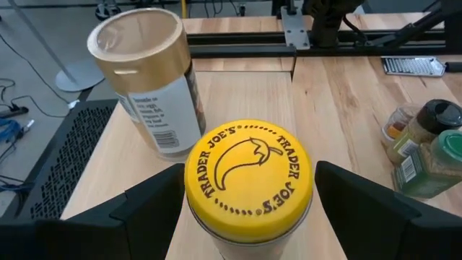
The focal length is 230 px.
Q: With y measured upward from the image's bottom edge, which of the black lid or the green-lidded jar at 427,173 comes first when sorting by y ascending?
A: the green-lidded jar
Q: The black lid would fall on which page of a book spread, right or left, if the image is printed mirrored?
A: left
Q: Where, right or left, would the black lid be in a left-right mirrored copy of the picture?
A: left
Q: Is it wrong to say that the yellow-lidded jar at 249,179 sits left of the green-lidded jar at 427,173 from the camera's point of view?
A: no
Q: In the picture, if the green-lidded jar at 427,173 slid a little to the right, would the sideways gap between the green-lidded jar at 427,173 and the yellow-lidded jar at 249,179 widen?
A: yes
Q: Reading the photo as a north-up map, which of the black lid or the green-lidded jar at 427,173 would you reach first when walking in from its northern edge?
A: the black lid
